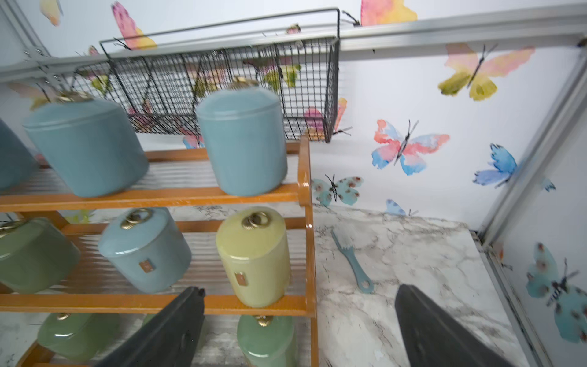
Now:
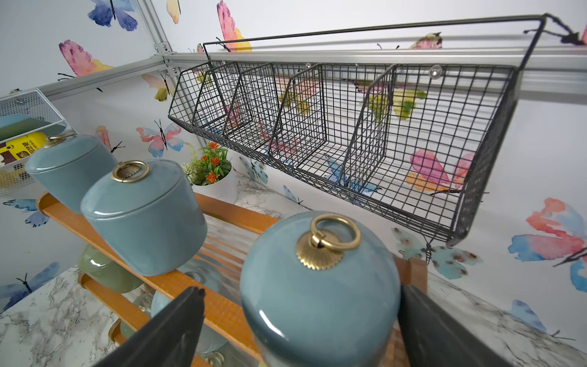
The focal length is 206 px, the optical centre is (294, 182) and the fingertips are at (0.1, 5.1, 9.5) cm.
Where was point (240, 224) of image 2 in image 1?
[178, 159]
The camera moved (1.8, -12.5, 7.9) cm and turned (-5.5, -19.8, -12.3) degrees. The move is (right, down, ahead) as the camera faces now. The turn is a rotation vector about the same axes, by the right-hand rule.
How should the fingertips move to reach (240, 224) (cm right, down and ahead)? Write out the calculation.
Same point in image 1: (178, 159)
Lens distortion: small
With the camera's turn undone = (178, 159) rotated by (5.5, 19.8, 12.3) degrees = (266, 128)
Shift in y = 128 - 224 = -96 px
Pixels from centre = 128 - 182 = -54 px
Depth = (focal length · move down - pixels from centre · move ahead) / shift = (206 · (-12.5) - (-54) · 7.9) / (-96) = (-2575 - (-426.6)) / (-96) = -2148.4 / (-96) = 22.4 cm
Right of the camera ≈ -5.9 cm
Down from the camera ≈ 4.3 cm
From the fingertips = (right, down, depth) - fingertips = (-5.9, 4.3, 22.4) - (0.1, 5.1, 9.5) = (-6.0, -0.8, 12.9) cm
Would closing now pinch that exact spot? no
